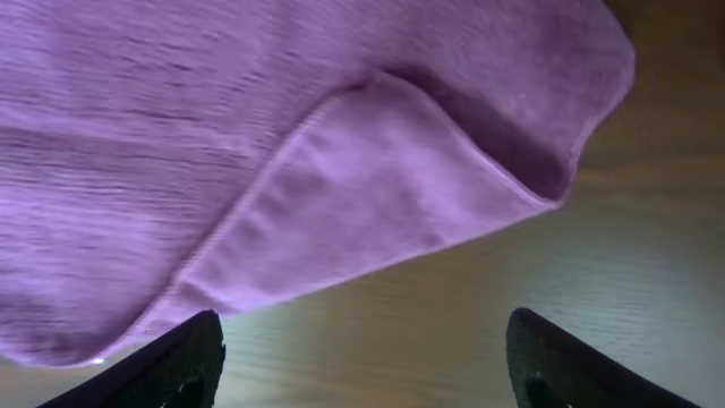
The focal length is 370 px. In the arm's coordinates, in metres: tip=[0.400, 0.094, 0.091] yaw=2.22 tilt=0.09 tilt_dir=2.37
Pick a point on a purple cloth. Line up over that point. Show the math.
Purple cloth: at (261, 146)
Where the gripper would land: (341, 191)
Gap right in the picture ~ -0.038 m
Gap up in the picture ~ 0.025 m
Picture right, in the arm's axes = (cos(yaw), sin(yaw)) = (cos(2.22), sin(2.22)) = (-0.605, 0.797)
Picture up, in the arm's axes = (-sin(yaw), cos(yaw)) = (-0.797, -0.605)
Move = gap right * picture right + gap up * picture up = -0.038 * (-0.605, 0.797) + 0.025 * (-0.797, -0.605) = (0.003, -0.045) m
Target = tip + move = (0.400, 0.094) + (0.003, -0.045) = (0.403, 0.049) m
Distance to move = sqrt(0.003**2 + (-0.045)**2) = 0.045 m
Lined up before moving (within 0.02 m)? 0.045 >= 0.02, so no
